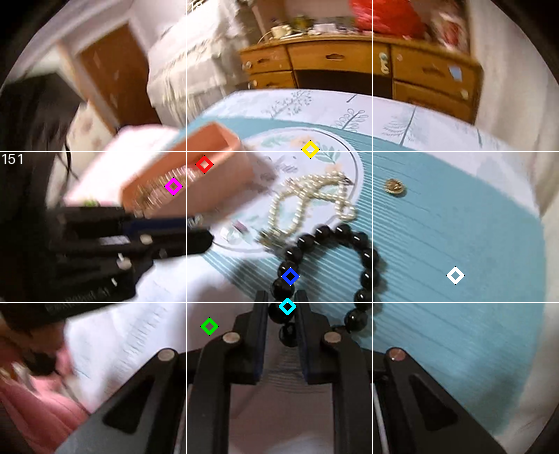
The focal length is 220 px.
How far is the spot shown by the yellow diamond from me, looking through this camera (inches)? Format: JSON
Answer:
{"result_in": 9.3}
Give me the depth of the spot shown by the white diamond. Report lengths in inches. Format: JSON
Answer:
{"result_in": 4.8}
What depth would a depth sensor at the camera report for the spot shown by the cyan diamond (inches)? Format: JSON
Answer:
{"result_in": 4.7}
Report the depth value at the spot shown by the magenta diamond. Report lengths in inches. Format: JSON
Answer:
{"result_in": 8.5}
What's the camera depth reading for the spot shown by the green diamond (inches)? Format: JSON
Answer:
{"result_in": 6.2}
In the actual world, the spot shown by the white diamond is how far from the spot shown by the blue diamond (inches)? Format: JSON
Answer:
{"result_in": 5.1}
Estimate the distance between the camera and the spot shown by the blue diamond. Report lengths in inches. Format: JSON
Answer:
{"result_in": 5.7}
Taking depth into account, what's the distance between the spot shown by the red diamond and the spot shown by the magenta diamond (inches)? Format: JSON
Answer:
{"result_in": 3.4}
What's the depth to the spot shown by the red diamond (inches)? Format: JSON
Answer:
{"result_in": 11.2}
